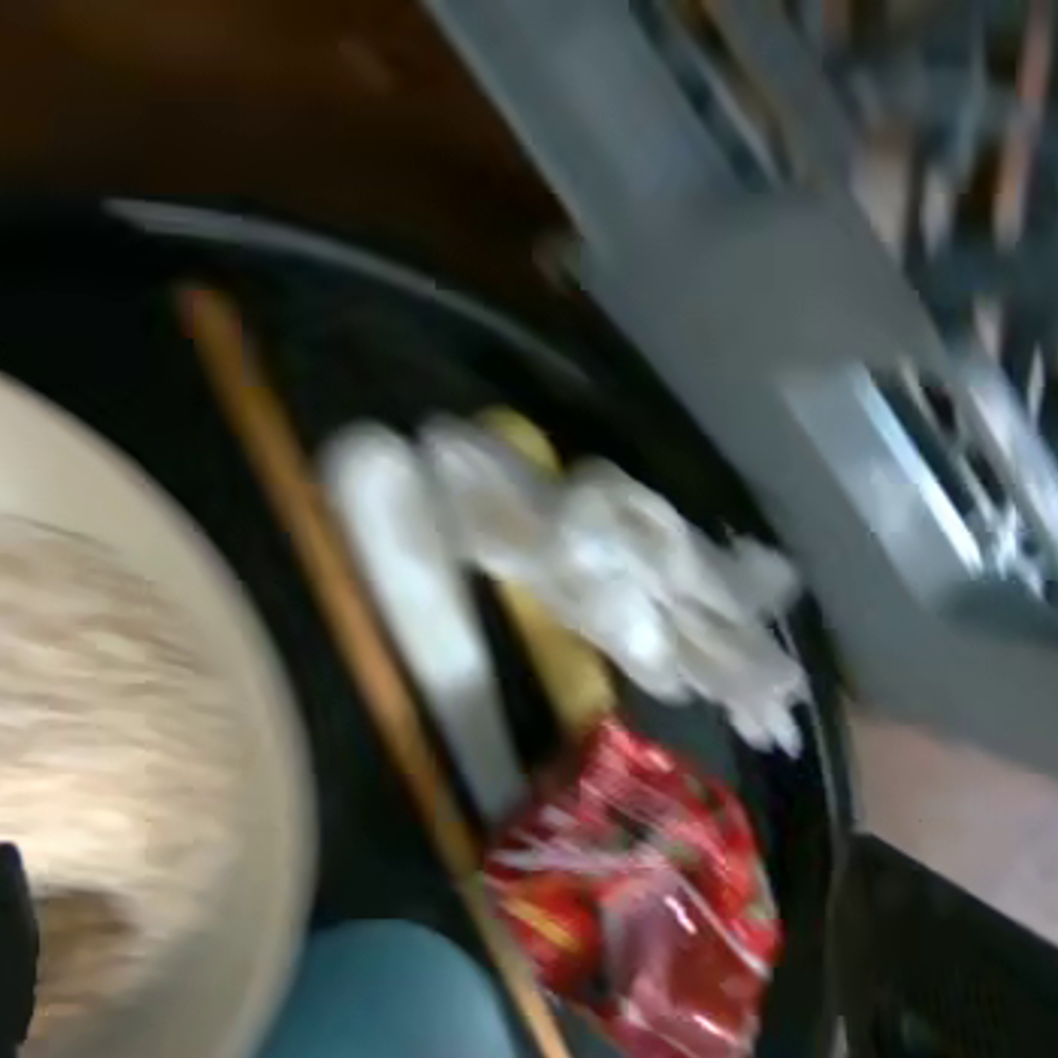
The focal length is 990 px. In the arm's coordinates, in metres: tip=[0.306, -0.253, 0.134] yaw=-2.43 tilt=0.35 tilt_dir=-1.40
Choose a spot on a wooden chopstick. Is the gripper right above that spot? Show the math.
Wooden chopstick: pixel (367, 645)
Where the gripper would land: (330, 603)
Error right in the image ≈ 0.009 m
Error up in the image ≈ -0.010 m
Image right, in the arm's axes = (cos(yaw), sin(yaw)) = (cos(-2.43), sin(-2.43)) = (-0.757, -0.653)
Image up, in the arm's axes = (-sin(yaw), cos(yaw)) = (0.653, -0.757)
Move = error right × image right + error up × image up = 0.009 × (-0.757, -0.653) + (-0.010) × (0.653, -0.757) = (-0.013, 0.002) m
Goal = tip + move = (0.306, -0.253) + (-0.013, 0.002) = (0.293, -0.251) m
Length of the move = √((-0.013)² + 0.002²) = 0.013 m
Lined up (within 0.02 m)? 0.013 < 0.02, so yes
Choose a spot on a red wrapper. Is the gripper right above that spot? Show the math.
Red wrapper: pixel (633, 890)
Where the gripper would land: (330, 603)
Error right in the image ≈ 0.070 m
Error up in the image ≈ -0.070 m
Image right, in the arm's axes = (cos(yaw), sin(yaw)) = (cos(-2.43), sin(-2.43)) = (-0.757, -0.653)
Image up, in the arm's axes = (-sin(yaw), cos(yaw)) = (0.653, -0.757)
Move = error right × image right + error up × image up = 0.070 × (-0.757, -0.653) + (-0.070) × (0.653, -0.757) = (-0.099, 0.007) m
Goal = tip + move = (0.306, -0.253) + (-0.099, 0.007) = (0.207, -0.246) m
Length of the move = √((-0.099)² + 0.007²) = 0.099 m
Lined up (within 0.02 m)? 0.099 ≥ 0.02, so no
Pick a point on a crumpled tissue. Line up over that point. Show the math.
Crumpled tissue: pixel (633, 575)
Where the gripper would land: (330, 603)
Error right in the image ≈ 0.065 m
Error up in the image ≈ 0.008 m
Image right, in the arm's axes = (cos(yaw), sin(yaw)) = (cos(-2.43), sin(-2.43)) = (-0.757, -0.653)
Image up, in the arm's axes = (-sin(yaw), cos(yaw)) = (0.653, -0.757)
Move = error right × image right + error up × image up = 0.065 × (-0.757, -0.653) + 0.008 × (0.653, -0.757) = (-0.044, -0.049) m
Goal = tip + move = (0.306, -0.253) + (-0.044, -0.049) = (0.262, -0.302) m
Length of the move = √((-0.044)² + (-0.049)²) = 0.066 m
Lined up before moving (within 0.02 m)? 0.066 ≥ 0.02, so no
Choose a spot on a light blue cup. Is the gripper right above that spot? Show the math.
Light blue cup: pixel (409, 1014)
Where the gripper would land: (330, 603)
Error right in the image ≈ 0.018 m
Error up in the image ≈ -0.106 m
Image right, in the arm's axes = (cos(yaw), sin(yaw)) = (cos(-2.43), sin(-2.43)) = (-0.757, -0.653)
Image up, in the arm's axes = (-sin(yaw), cos(yaw)) = (0.653, -0.757)
Move = error right × image right + error up × image up = 0.018 × (-0.757, -0.653) + (-0.106) × (0.653, -0.757) = (-0.083, 0.068) m
Goal = tip + move = (0.306, -0.253) + (-0.083, 0.068) = (0.223, -0.185) m
Length of the move = √((-0.083)² + 0.068²) = 0.107 m
Lined up (within 0.02 m)? 0.107 ≥ 0.02, so no
